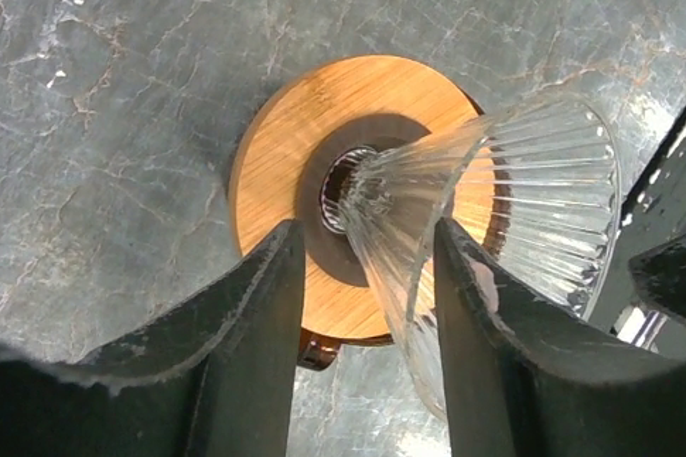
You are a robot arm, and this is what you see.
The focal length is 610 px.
Operator: In this image, how far are the gripper's fingertips from the round wooden collar at (371, 99), in cm? No need to be exact. Format: JSON
Robot: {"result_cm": 7}
